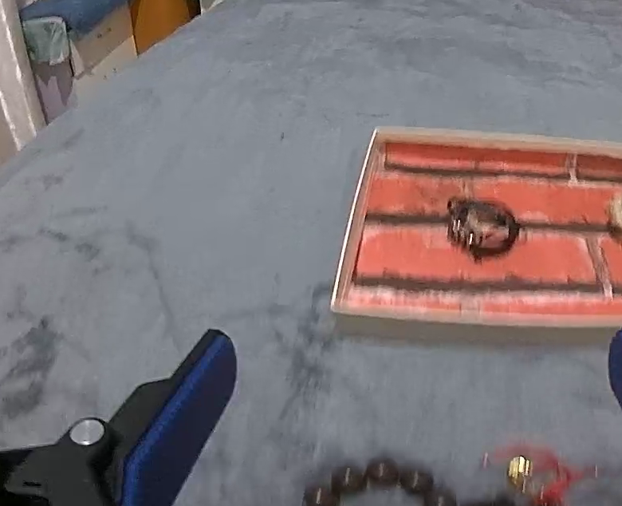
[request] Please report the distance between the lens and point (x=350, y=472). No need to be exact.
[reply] 26 centimeters
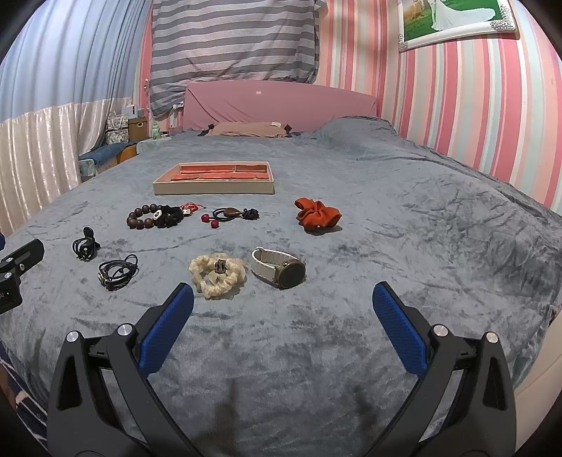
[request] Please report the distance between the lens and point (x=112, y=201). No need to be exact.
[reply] 47 centimeters
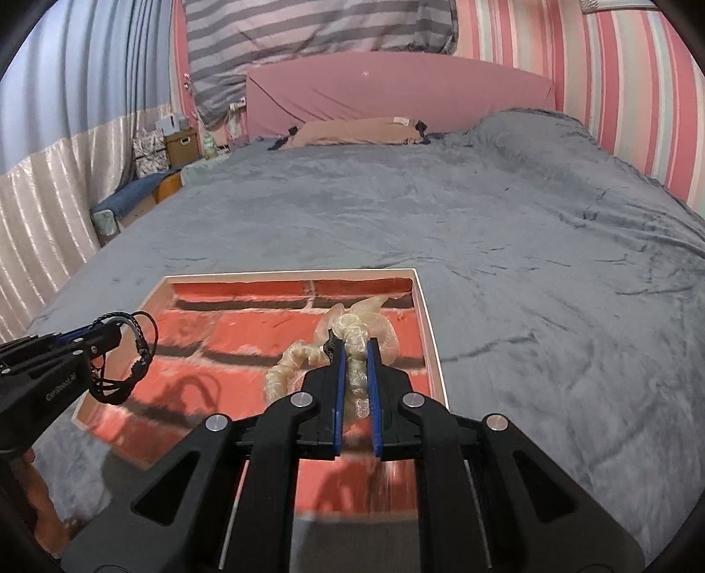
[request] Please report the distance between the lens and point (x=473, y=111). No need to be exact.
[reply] 125 centimeters
